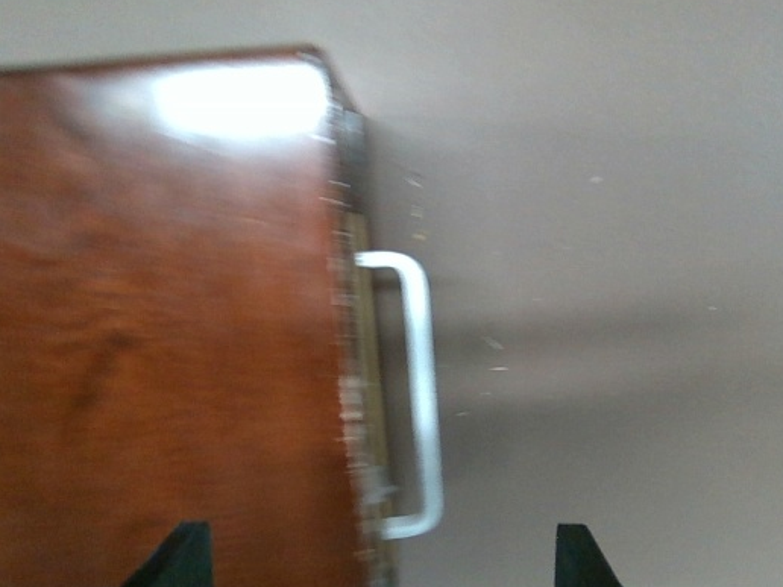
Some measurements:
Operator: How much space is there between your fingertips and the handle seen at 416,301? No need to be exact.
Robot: Roughly 19 cm.
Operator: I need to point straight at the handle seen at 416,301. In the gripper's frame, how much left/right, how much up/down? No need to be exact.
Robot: Right: 1 cm and up: 6 cm.
